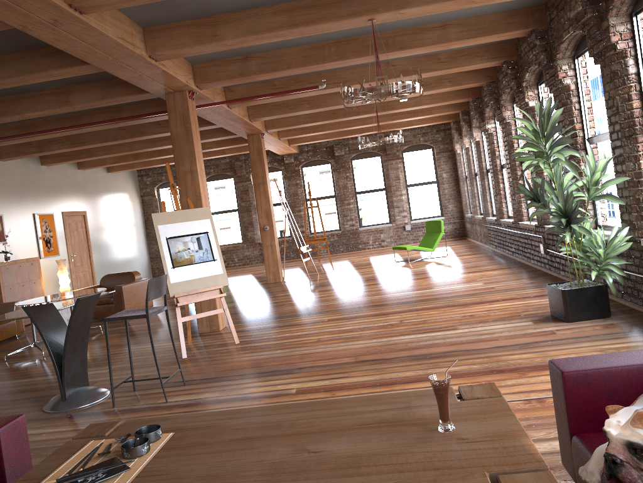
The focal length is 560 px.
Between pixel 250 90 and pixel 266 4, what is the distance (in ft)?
10.1

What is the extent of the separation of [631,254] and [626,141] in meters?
1.06

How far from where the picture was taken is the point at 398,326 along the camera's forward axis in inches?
234

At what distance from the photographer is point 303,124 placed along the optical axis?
1132 cm

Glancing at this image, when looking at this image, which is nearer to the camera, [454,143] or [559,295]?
[559,295]

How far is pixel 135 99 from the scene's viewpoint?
24.0ft

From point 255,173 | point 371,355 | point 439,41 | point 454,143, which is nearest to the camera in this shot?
point 371,355

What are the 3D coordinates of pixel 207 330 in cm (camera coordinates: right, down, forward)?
(-145, 146, 709)

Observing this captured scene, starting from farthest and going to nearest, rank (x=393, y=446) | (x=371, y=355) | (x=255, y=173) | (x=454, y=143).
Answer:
(x=454, y=143) > (x=255, y=173) > (x=371, y=355) > (x=393, y=446)

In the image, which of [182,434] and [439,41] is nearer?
[182,434]

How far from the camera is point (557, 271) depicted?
7.66 m

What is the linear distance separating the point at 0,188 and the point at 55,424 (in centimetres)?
778

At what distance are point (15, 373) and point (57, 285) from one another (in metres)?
6.08

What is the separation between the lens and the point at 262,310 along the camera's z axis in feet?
27.0

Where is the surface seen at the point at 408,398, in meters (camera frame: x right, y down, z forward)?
(0.35, 0.73, 2.21)

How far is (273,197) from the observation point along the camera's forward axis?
16.5 m

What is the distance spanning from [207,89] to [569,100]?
4.59 m

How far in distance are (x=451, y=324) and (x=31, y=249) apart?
9.06 meters

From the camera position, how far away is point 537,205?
5.30 meters

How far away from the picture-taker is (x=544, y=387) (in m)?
3.62

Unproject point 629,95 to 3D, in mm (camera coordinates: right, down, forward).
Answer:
(2774, -1078, 5011)

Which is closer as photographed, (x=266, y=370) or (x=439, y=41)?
(x=266, y=370)

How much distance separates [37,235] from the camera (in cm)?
1146
